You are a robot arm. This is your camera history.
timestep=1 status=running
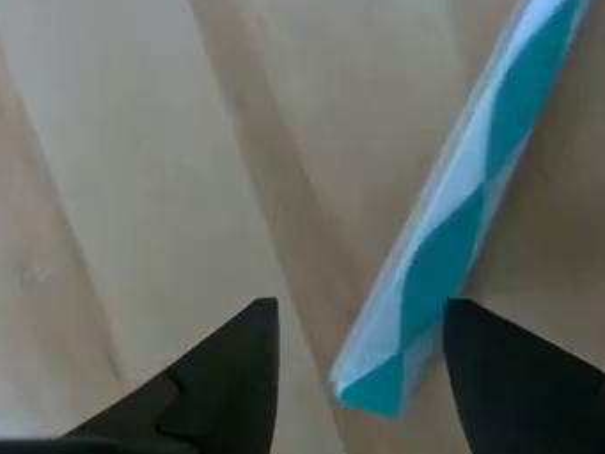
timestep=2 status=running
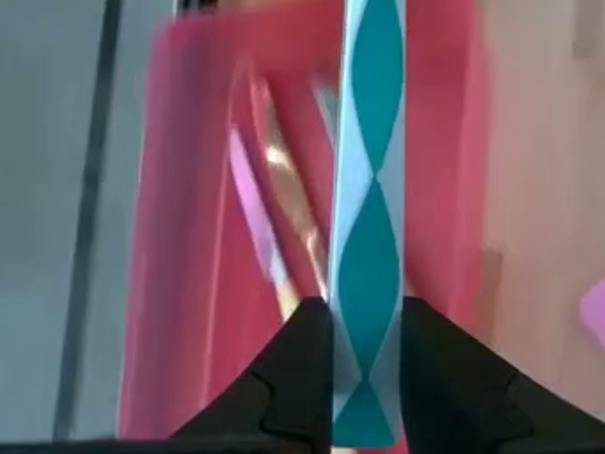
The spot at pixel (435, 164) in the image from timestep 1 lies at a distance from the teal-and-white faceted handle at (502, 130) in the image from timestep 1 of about 0.016 m.
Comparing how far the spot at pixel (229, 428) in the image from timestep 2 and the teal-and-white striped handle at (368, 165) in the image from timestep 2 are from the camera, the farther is the teal-and-white striped handle at (368, 165) in the image from timestep 2.
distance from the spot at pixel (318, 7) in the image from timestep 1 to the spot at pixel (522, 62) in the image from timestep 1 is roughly 0.040 m
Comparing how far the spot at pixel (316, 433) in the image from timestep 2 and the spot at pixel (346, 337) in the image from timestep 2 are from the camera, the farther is the spot at pixel (346, 337) in the image from timestep 2.
